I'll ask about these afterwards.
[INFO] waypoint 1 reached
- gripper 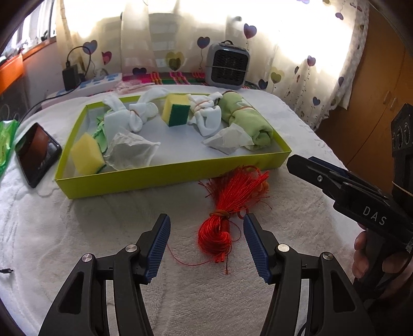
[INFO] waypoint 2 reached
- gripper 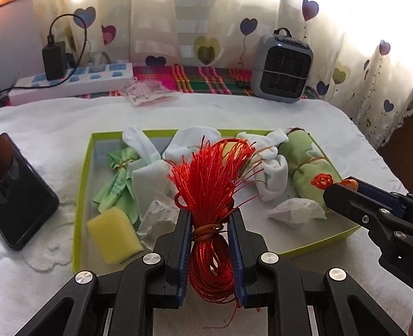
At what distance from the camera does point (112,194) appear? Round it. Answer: 19 cm
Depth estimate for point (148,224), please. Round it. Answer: 17 cm
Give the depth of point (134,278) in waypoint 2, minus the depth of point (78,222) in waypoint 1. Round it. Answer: -5 cm
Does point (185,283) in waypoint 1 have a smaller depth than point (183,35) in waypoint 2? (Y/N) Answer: Y
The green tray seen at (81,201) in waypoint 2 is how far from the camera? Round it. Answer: 17 cm
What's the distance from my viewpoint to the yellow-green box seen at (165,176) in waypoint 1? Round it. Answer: 15 cm
